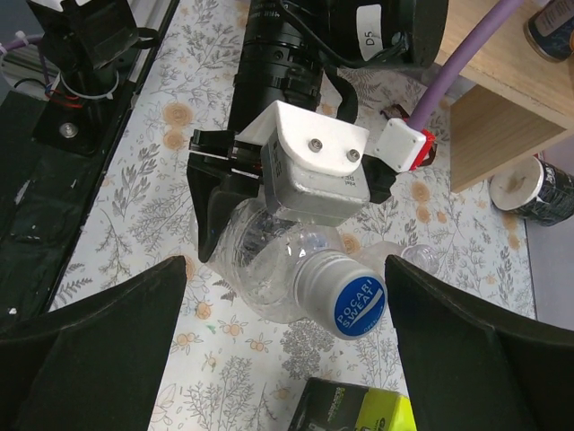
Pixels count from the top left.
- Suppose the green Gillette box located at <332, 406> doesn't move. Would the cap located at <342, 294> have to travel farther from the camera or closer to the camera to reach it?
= farther
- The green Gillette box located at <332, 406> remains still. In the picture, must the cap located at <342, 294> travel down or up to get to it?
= down
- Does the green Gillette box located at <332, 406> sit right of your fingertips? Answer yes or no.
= yes
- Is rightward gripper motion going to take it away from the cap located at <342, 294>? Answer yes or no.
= no
